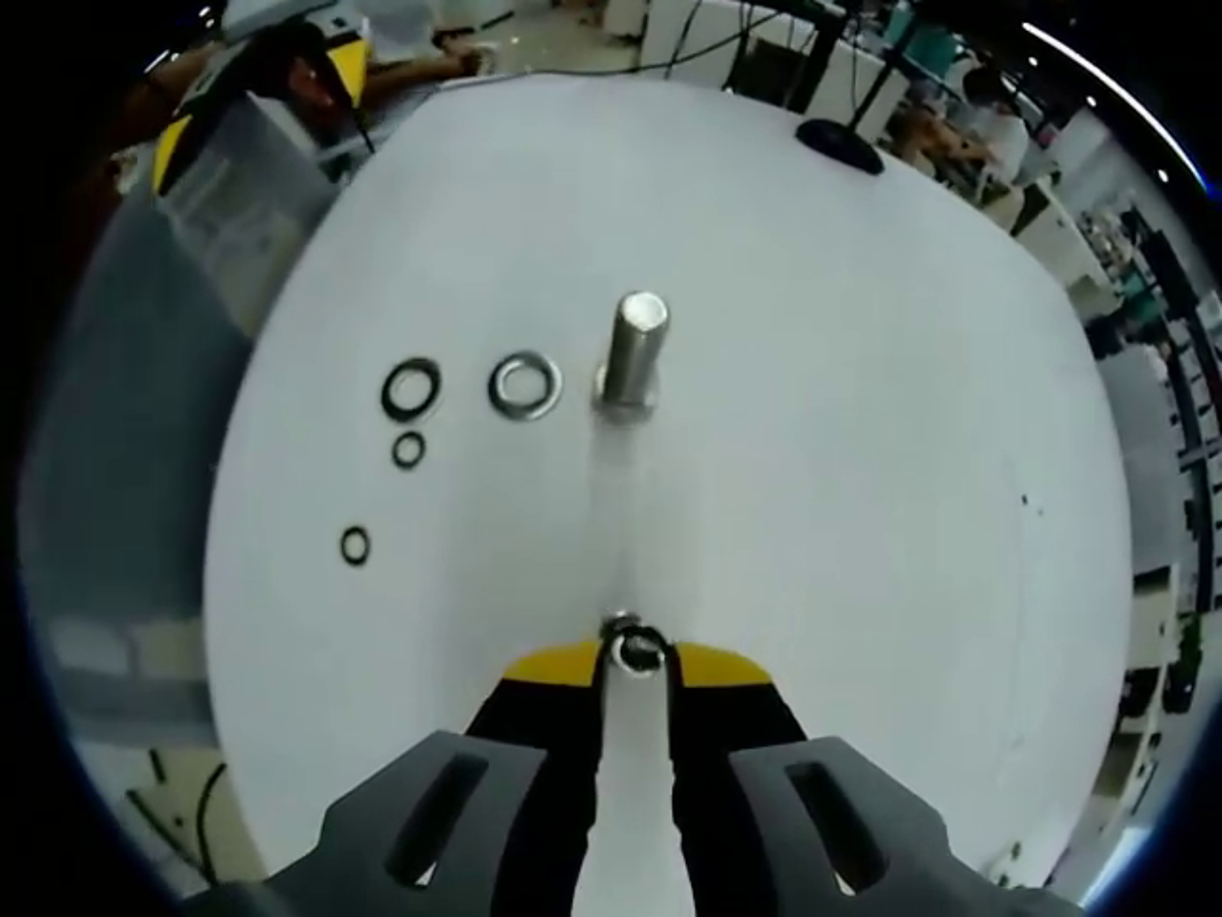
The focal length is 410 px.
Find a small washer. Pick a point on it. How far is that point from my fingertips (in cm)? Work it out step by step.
Where the fingertips would meet: pixel (635, 652), depth ≈ 12.5 cm
Small washer: pixel (520, 362), depth ≈ 18.7 cm
Forward = object depth - fingertip depth = 18.7 - 12.5 = 6.2 cm
Right of the fingertips ≈ -5.4 cm
Down from the fingertips ≈ -11.2 cm
Straight-line distance = sqrt(forward^2 + right^2 + down^2) = sqrt(6.2^2 + (-5.4)^2 + (-11.2)^2) = 13.9 cm
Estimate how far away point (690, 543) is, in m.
0.173
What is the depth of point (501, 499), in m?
0.170
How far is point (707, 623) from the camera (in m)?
0.164
